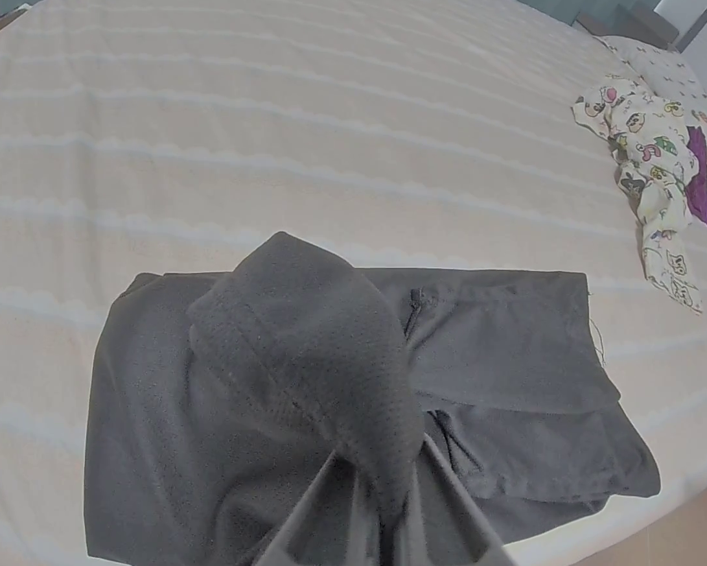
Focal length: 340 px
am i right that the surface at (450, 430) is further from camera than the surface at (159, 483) yes
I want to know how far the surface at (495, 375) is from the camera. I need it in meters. 0.213 m
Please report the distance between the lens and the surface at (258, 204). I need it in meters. 0.259 m
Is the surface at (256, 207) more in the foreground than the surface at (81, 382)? no
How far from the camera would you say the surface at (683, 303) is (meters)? 0.335 m
